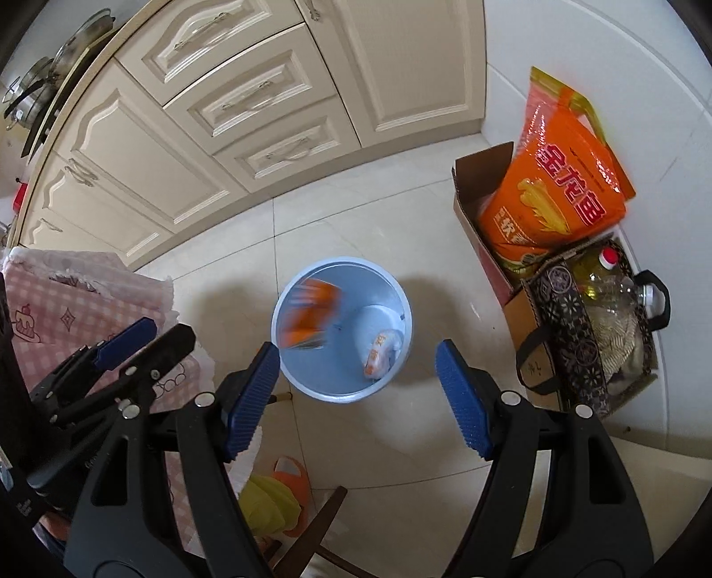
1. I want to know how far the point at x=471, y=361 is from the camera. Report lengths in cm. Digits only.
60.1
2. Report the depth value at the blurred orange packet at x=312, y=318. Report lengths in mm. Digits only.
565
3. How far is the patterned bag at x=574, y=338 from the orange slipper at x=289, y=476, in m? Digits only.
0.691
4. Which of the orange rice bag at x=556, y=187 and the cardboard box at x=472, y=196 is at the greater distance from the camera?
cardboard box
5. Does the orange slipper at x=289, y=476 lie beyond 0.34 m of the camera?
Yes.
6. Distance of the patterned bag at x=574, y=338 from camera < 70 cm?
Yes.
